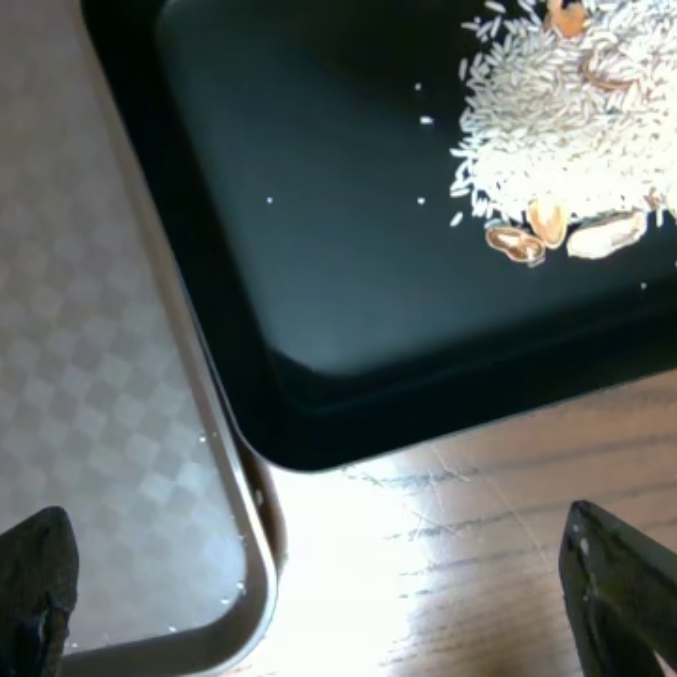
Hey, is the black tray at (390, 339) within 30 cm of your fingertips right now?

Yep

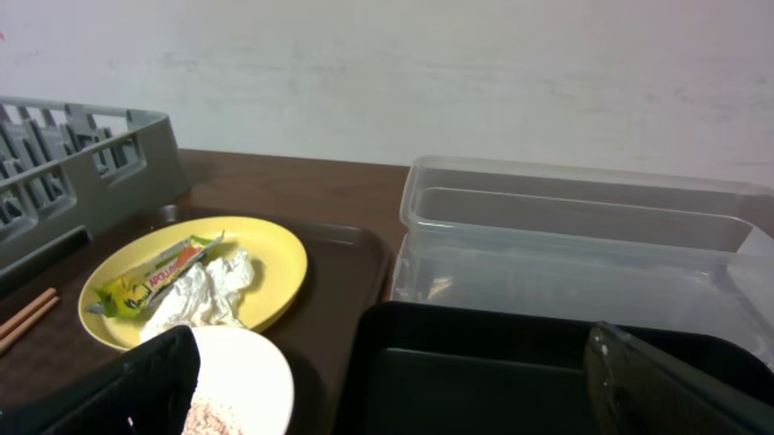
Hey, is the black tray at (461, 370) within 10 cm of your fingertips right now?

Nope

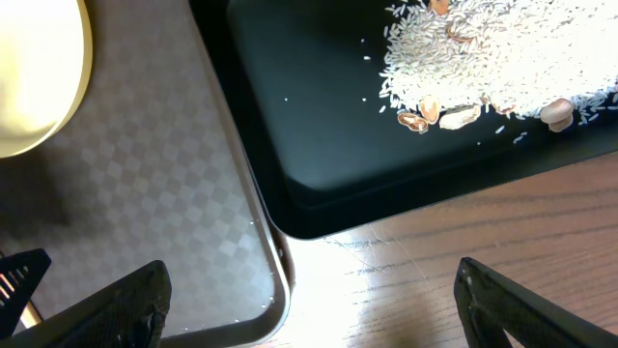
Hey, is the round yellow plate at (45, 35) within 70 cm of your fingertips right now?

Yep

